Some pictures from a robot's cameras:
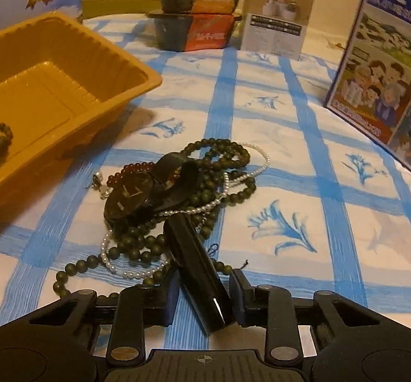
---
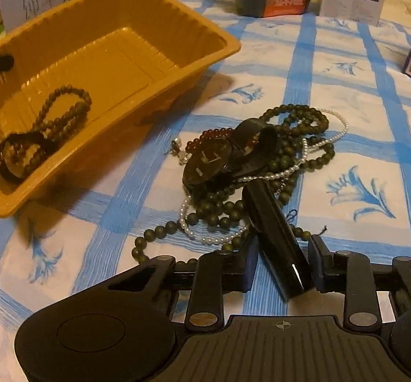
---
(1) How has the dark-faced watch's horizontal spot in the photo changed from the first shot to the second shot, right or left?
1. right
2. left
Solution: 1
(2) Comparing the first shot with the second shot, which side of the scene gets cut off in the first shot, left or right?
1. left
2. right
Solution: 1
